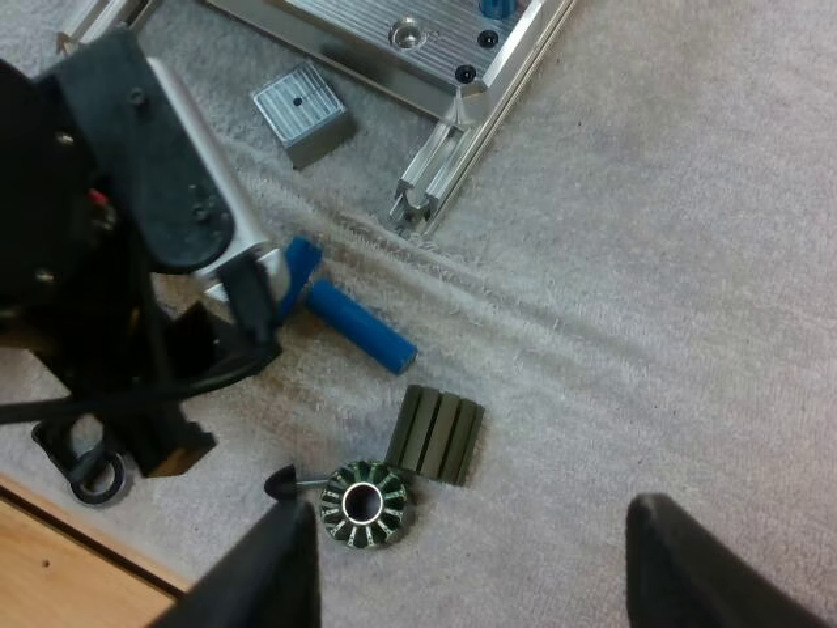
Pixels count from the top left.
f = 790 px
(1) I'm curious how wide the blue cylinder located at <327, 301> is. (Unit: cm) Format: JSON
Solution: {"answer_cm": 1.7}
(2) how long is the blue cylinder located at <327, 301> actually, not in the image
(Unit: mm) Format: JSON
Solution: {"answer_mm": 68}
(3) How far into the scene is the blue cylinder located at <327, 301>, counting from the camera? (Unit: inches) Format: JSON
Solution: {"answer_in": 16.5}
